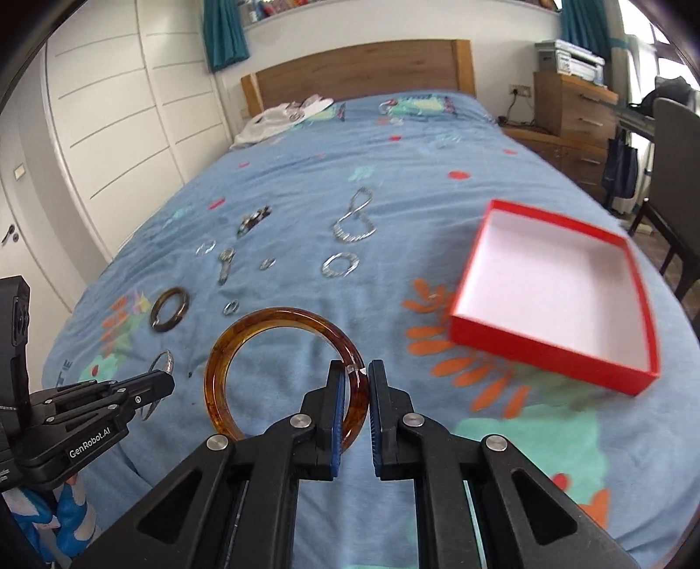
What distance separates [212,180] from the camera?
79.7 cm

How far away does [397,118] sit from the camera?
1.004 meters

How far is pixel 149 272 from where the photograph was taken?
1.348 ft

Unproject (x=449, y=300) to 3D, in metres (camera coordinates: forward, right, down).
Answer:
(0.249, 0.089, 0.001)

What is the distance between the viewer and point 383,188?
45.1cm

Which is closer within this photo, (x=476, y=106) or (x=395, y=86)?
(x=476, y=106)

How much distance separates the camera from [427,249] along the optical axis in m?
0.306

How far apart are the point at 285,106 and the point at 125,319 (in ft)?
4.835

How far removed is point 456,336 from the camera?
8.30 inches

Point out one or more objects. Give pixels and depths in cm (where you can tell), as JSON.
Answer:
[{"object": "wooden headboard", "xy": [359, 70], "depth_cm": 124.7}, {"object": "chair", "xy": [674, 145]}, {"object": "bed", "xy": [393, 184], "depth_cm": 46.0}]

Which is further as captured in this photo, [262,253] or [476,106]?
[476,106]

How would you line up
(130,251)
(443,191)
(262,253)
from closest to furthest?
(262,253) < (443,191) < (130,251)

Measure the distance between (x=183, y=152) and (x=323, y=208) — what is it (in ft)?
5.011

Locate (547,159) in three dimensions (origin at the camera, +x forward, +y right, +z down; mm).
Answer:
(1136, 1127, -819)

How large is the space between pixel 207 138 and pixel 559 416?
2.160 metres

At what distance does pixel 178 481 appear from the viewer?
0.044 meters

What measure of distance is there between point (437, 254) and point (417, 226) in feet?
0.216

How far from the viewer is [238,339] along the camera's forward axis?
0.402 ft
